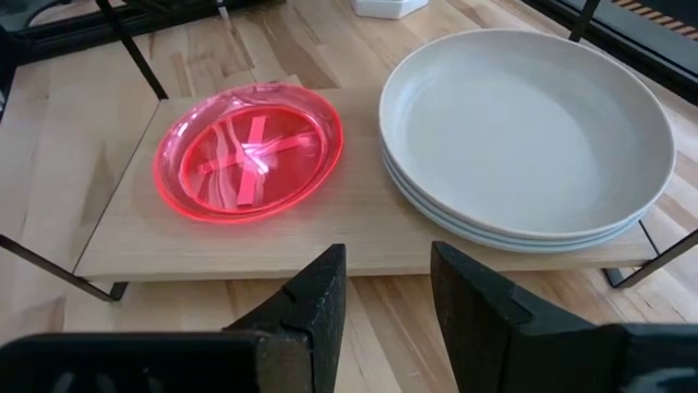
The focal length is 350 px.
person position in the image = not found
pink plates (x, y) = x=250, y=150
